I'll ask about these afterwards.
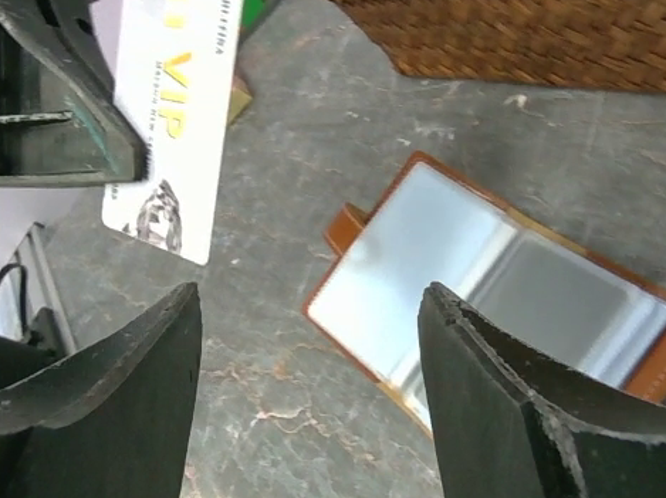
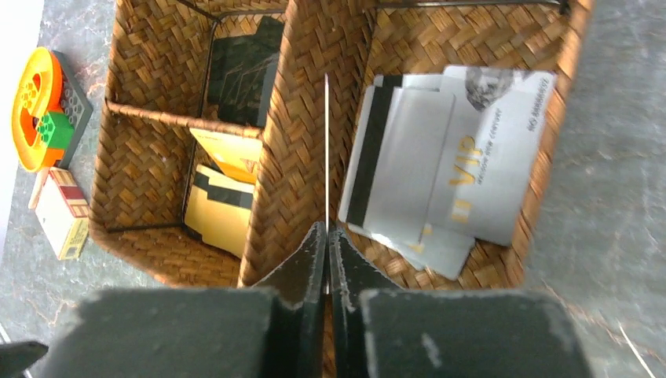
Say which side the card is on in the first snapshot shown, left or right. Left.
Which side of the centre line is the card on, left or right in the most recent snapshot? Right.
